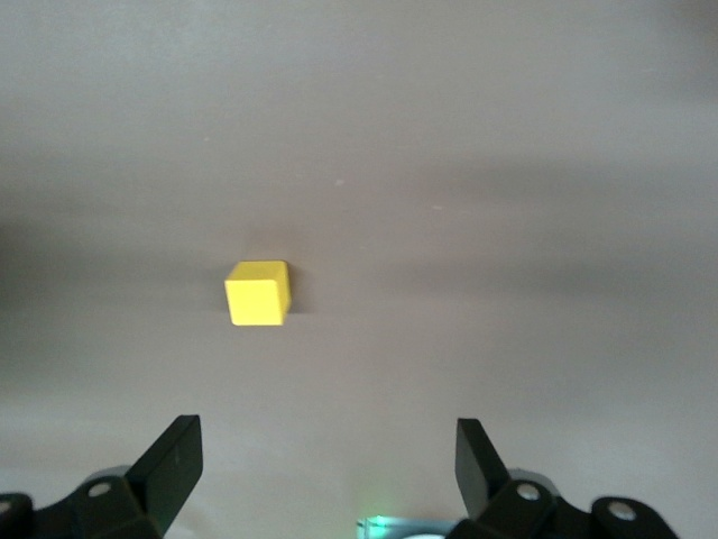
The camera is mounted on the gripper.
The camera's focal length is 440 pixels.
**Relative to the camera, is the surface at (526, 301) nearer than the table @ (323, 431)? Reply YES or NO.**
YES.

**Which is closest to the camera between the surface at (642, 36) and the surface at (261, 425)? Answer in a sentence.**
Between the surface at (642, 36) and the surface at (261, 425), the one closer to the camera is the surface at (642, 36).

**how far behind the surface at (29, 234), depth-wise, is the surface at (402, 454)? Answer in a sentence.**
The surface at (402, 454) sits deeper in the scene than the surface at (29, 234), by 9.9 cm.

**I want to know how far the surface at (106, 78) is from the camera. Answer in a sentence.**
From where the picture was taken, the surface at (106, 78) is about 38.7 cm away.

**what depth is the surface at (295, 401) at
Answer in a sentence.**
Seen from the camera, the surface at (295, 401) lies at a depth of 52.3 cm.

